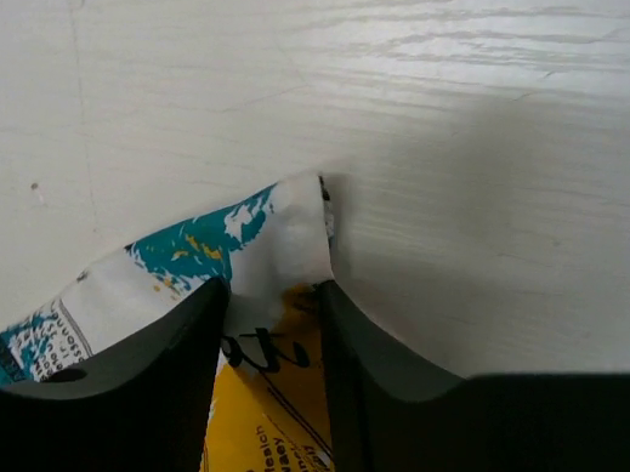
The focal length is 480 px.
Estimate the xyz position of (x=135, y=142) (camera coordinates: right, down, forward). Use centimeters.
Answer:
(-6.1, -3.2, 15.9)

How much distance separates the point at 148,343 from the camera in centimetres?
8.9

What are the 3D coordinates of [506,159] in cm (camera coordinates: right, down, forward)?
(4.9, -2.0, 12.5)

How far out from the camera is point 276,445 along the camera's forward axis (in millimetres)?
158

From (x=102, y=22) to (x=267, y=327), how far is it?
113 millimetres

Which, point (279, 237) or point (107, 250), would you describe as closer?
point (279, 237)

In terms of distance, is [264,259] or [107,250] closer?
[264,259]

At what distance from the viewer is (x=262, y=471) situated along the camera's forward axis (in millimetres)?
162

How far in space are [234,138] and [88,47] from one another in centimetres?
6.2

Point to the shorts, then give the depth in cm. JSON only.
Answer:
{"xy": [254, 237], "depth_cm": 13.5}

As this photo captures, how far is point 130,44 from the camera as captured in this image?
0.150 meters

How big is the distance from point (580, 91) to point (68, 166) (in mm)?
164

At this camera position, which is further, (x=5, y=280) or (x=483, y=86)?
(x=5, y=280)

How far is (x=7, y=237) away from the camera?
18.9 centimetres

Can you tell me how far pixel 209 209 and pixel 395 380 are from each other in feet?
0.330

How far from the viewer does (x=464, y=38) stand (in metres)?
0.121

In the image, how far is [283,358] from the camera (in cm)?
14.7

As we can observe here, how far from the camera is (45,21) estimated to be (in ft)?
0.520
